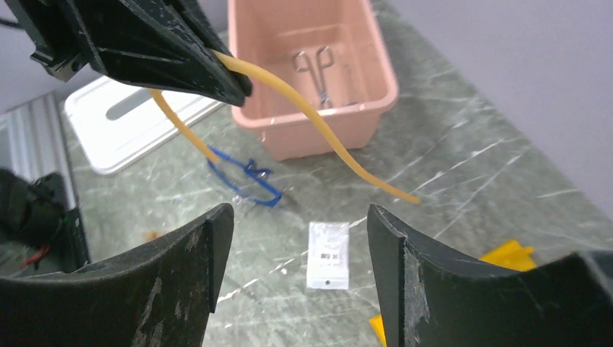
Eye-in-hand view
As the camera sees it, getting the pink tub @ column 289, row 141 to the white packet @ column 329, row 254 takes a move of 58 millimeters to the right, 164 millimeters down and 5 millimeters forward.
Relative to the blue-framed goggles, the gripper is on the right.
